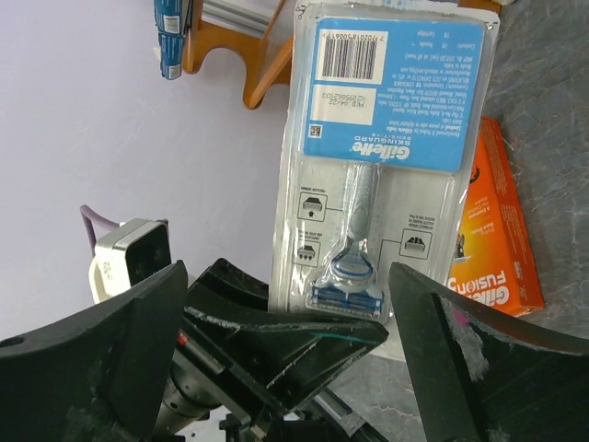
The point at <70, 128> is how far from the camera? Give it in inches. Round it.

27 inches

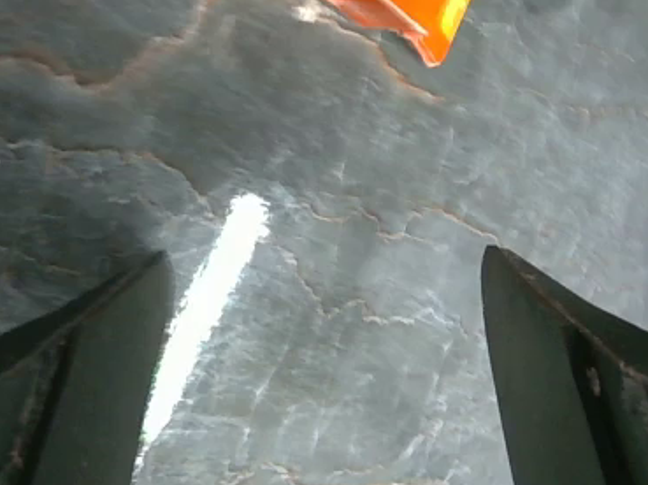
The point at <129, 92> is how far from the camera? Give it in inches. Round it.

5 inches

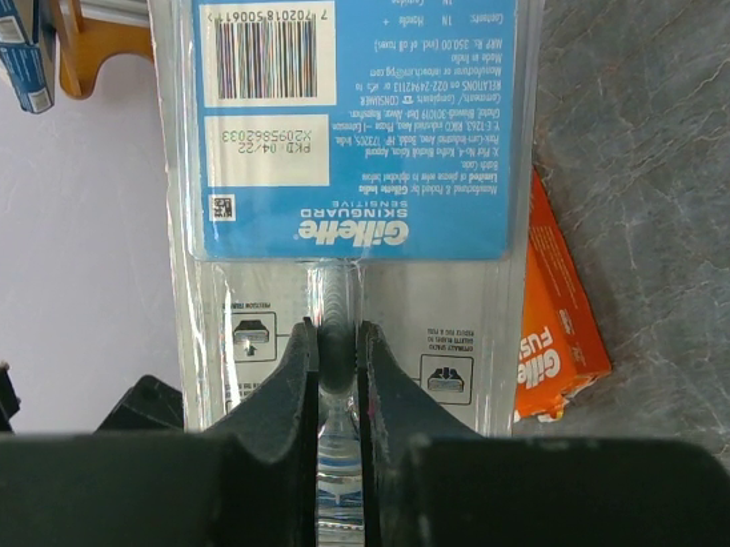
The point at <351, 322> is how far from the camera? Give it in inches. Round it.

5 inches

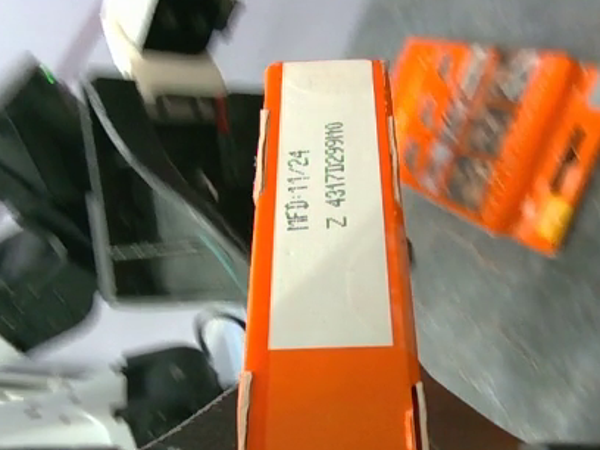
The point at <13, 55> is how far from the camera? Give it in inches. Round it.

24 inches

